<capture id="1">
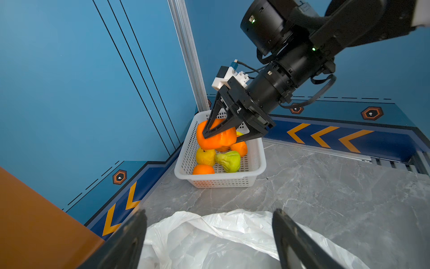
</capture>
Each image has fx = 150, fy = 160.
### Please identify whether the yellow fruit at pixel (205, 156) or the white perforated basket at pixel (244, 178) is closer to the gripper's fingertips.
the white perforated basket

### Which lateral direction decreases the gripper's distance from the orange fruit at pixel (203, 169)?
left

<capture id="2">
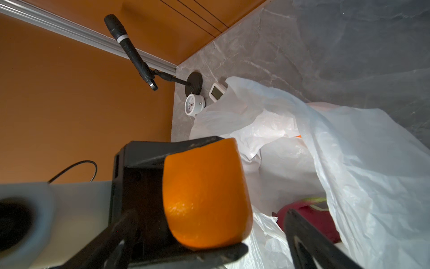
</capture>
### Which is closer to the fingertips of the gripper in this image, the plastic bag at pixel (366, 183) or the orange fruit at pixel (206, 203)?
the orange fruit

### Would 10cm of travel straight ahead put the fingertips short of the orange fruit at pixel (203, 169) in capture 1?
yes

